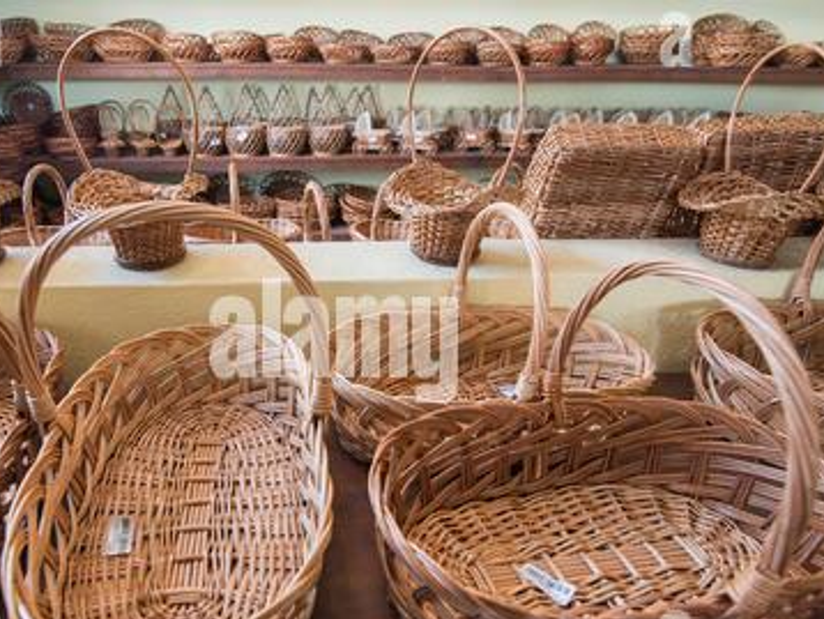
Q1. Could you estimate how far the basket handle at pixel x=783, y=390 is from the camera? Round it.
A1. About 25 inches

